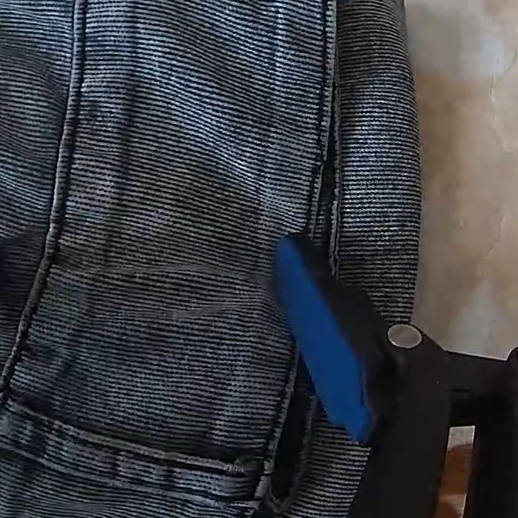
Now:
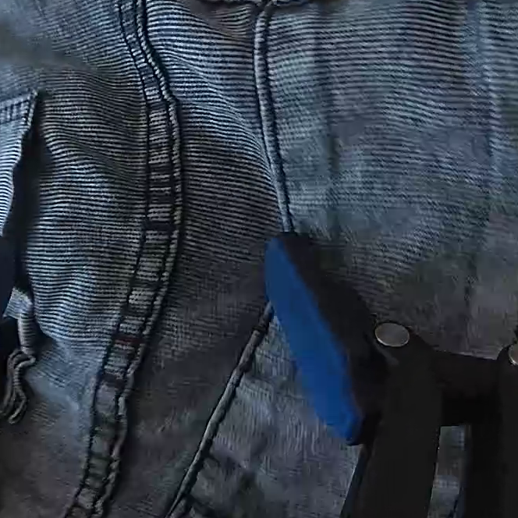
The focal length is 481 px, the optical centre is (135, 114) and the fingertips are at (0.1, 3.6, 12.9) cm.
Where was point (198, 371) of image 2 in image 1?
[4, 259]
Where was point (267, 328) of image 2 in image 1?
[63, 219]
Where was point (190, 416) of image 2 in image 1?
[2, 308]
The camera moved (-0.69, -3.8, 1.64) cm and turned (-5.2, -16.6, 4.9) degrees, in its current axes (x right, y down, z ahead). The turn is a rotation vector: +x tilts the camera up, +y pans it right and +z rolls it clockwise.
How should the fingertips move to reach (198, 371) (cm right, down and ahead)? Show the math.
In image 1: (4, 259)
Lens distortion: too large to triangulate
Estimated depth ≈ 11.4 cm
Right of the camera ≈ 1.7 cm
Down from the camera ≈ 6.9 cm
From the fingertips = (right, down, depth) - fingertips = (1.7, 6.9, 11.4) - (0.1, 3.6, 12.9) = (1.6, 3.3, -1.5) cm
If I closed now, would that point be between the fingertips? no
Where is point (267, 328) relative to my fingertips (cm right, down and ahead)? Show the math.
In image 1: (63, 219)
Lens distortion: too large to triangulate
Estimated depth ≈ 11.1 cm
Right of the camera ≈ 3.4 cm
Down from the camera ≈ 5.5 cm
From the fingertips = (right, down, depth) - fingertips = (3.4, 5.5, 11.1) - (0.1, 3.6, 12.9) = (3.3, 1.9, -1.8) cm
If I closed now, would that point be between the fingertips? maybe
